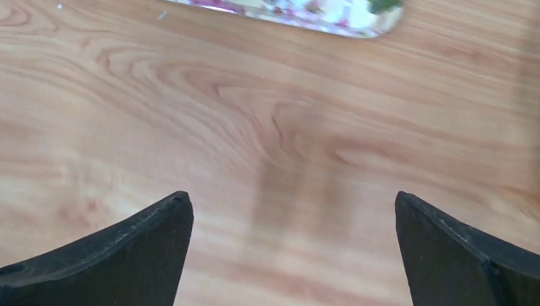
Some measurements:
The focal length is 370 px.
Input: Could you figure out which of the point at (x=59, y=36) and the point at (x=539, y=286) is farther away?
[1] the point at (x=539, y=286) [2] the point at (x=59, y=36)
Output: [2] the point at (x=59, y=36)
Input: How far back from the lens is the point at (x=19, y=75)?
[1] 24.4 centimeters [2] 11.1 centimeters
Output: [1] 24.4 centimeters
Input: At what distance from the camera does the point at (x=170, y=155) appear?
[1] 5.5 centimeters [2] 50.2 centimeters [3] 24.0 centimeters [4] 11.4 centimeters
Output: [3] 24.0 centimeters
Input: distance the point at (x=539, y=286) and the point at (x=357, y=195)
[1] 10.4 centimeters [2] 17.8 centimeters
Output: [2] 17.8 centimeters
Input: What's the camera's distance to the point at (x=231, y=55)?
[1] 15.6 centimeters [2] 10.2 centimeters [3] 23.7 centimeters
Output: [3] 23.7 centimeters
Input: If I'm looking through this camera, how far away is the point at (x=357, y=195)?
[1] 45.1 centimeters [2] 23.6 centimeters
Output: [2] 23.6 centimeters
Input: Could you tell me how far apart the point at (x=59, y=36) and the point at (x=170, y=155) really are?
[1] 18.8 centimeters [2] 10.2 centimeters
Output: [2] 10.2 centimeters
